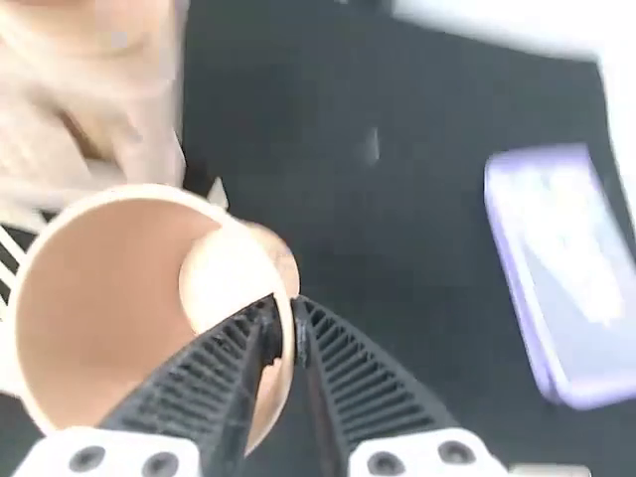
> From the camera's point of view, is the spot at 308,325 or the spot at 340,64 farther away? Answer in a sentence.
That's the spot at 340,64.
> which of the flat purple slab located at 561,274 and the spot at 154,164 does the camera see from farther away
Answer in a sentence.
The flat purple slab located at 561,274 is further.
> Depth reading at the spot at 544,340? Answer in a sentence.
I'd estimate 37.9 cm.
> Work out how far the flat purple slab located at 561,274 is from the spot at 154,164. Tell me briefly.
Roughly 35.6 cm.
> I'd like the distance from the camera to the spot at 409,121. Tell me briefly.
Close to 42.2 cm.
